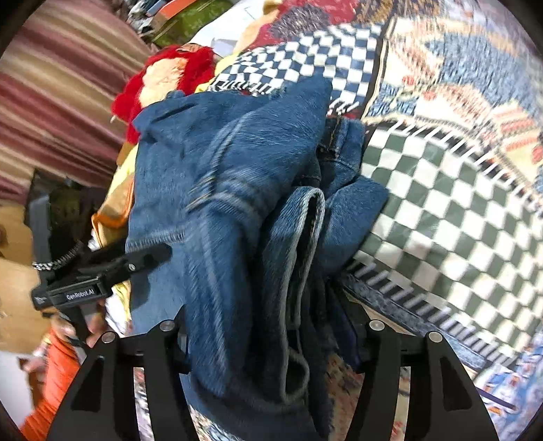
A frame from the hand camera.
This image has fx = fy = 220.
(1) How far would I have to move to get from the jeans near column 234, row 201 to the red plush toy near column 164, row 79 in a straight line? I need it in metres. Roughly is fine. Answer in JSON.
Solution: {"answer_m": 0.48}
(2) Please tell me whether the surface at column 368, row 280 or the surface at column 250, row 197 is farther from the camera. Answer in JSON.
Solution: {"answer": "surface at column 368, row 280"}
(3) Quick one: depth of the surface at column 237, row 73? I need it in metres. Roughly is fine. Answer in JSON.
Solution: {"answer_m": 0.24}
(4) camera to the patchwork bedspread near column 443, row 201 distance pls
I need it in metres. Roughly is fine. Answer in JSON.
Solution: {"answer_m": 0.10}
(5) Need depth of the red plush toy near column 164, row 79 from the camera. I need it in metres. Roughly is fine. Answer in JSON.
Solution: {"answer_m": 0.36}
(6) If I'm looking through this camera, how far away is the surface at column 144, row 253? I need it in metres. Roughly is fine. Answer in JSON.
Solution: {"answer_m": 0.16}
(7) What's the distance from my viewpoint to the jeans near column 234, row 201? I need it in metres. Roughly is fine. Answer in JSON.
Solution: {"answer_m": 0.07}
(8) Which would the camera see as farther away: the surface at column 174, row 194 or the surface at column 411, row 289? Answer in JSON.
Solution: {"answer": "surface at column 174, row 194"}
